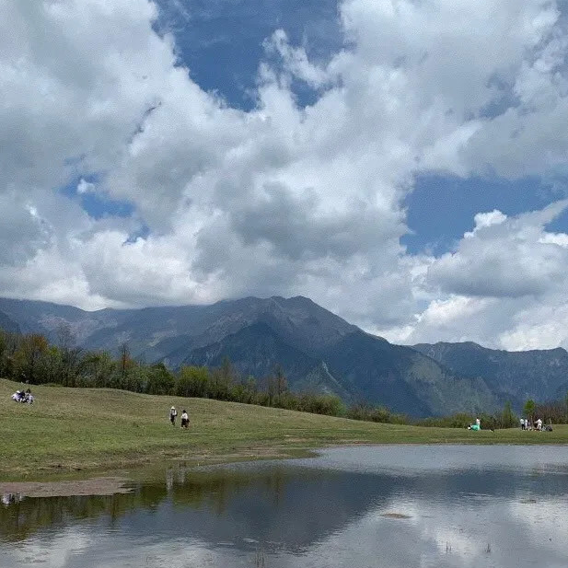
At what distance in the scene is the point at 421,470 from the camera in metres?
42.2

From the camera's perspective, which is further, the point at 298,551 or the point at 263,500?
the point at 263,500

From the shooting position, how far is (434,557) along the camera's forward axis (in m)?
19.5

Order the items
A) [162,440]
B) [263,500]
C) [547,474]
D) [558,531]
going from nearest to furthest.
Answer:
1. [558,531]
2. [263,500]
3. [547,474]
4. [162,440]

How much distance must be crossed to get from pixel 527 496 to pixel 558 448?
132 ft

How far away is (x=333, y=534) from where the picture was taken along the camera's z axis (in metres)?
22.5

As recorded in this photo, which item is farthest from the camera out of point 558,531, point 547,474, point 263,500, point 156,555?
point 547,474

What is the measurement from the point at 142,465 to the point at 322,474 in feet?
39.0

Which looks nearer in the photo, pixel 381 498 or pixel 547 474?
pixel 381 498

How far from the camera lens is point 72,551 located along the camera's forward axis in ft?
62.4

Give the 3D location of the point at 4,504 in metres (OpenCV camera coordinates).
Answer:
(-11.64, 9.16, 25.68)

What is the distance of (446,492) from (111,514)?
1746 centimetres

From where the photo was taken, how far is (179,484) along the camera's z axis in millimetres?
32823

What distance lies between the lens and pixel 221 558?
1871 cm

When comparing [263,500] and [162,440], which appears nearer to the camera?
[263,500]

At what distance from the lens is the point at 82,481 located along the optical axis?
107 ft

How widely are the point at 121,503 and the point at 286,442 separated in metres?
38.4

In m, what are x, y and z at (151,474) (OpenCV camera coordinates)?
(-7.83, 11.27, 36.38)

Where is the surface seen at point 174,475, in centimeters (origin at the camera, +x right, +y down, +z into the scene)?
(-647, 1133, 3637)

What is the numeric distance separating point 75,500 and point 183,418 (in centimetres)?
4430

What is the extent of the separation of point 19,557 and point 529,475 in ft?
111

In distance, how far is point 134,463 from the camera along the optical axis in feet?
133

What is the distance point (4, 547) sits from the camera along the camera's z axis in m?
19.2
